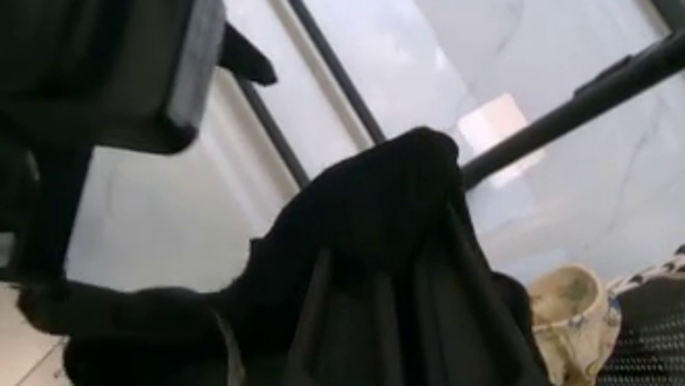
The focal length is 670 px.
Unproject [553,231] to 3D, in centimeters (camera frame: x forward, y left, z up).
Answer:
(115.4, -36.3, -6.6)

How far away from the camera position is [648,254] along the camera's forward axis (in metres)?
1.209

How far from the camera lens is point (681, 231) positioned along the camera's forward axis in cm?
125.5

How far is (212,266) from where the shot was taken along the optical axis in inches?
35.53

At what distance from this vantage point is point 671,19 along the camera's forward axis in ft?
4.419

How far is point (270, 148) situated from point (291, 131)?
0.147 ft

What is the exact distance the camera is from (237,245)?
0.926 meters

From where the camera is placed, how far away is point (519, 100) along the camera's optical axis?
1.200 m

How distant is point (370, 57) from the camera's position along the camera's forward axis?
1.107 meters

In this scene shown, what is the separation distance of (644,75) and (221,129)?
58.6 centimetres

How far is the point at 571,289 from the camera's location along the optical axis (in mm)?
511

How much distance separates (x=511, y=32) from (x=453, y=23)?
12.2 centimetres

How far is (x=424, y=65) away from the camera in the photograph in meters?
1.143

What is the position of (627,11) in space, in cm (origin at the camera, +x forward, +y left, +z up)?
(135.9, -57.7, 36.6)

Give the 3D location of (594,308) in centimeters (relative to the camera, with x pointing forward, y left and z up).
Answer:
(49.7, -18.7, -8.6)
